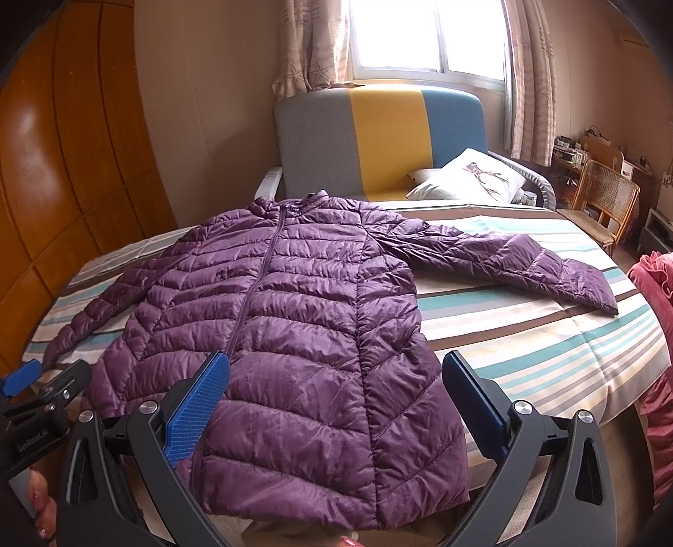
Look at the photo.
For this image, determine the depth of point (405, 92). [inches]
39.5 in.
Estimate depth: point (249, 91). [inches]
44.3 in.
Point (254, 485) — depth (inches)?
5.7 in.
